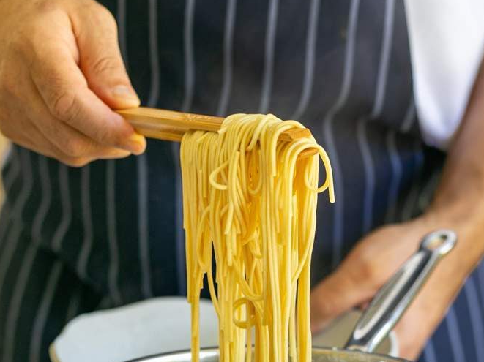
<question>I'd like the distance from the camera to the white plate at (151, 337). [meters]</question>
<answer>1.12 m.</answer>
